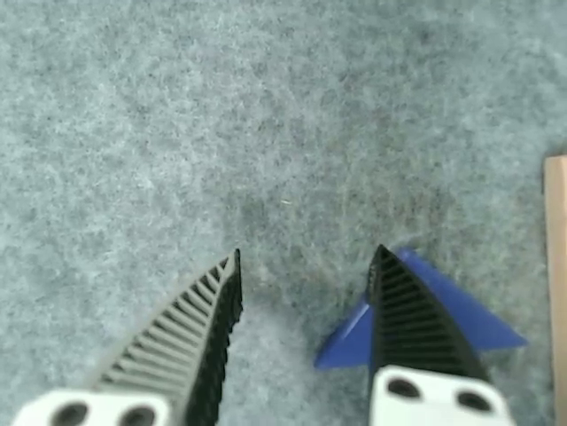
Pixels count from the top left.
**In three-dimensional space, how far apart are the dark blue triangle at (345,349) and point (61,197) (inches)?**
about 4.2 inches

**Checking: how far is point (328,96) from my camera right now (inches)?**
about 5.4 inches

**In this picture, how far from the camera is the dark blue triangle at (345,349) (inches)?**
about 5.1 inches

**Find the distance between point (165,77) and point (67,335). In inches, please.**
about 3.6 inches

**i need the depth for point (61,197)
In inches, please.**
about 5.3 inches

